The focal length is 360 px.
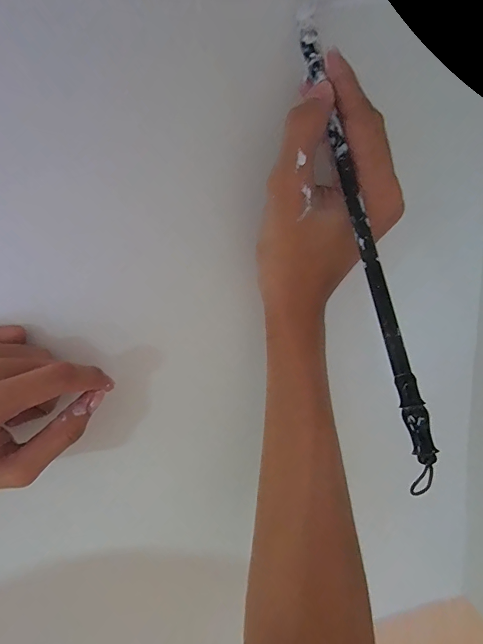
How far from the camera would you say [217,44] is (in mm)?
224

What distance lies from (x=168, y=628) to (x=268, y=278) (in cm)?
36.0

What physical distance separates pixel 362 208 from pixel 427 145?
0.579 feet

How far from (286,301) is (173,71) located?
0.175 meters

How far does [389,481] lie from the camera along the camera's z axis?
13.99 inches

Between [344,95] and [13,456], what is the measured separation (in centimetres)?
26.7

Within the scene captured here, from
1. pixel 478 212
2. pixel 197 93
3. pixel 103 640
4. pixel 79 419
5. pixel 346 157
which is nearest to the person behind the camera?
pixel 346 157

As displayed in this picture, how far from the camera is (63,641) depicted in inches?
13.10

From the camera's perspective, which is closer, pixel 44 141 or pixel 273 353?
pixel 273 353

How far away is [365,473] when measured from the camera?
35.8 cm

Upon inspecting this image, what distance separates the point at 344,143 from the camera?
0.185 metres

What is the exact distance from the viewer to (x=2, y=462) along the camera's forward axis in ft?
0.650

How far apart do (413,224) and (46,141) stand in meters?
0.349

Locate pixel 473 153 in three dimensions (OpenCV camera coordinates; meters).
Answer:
(0.182, -0.132, 0.280)

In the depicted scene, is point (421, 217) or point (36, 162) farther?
point (36, 162)

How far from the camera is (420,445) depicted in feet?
0.484

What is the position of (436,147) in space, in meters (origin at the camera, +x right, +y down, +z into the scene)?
(0.159, -0.143, 0.293)

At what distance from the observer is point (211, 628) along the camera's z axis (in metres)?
0.342

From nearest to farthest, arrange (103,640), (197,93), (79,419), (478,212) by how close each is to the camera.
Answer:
(79,419), (197,93), (478,212), (103,640)

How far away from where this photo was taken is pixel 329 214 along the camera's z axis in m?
0.188

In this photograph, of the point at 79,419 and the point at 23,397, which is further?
the point at 79,419

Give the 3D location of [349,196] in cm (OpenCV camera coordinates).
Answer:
(5.4, -6.3, 18.0)

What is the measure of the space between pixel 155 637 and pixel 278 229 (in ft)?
1.302
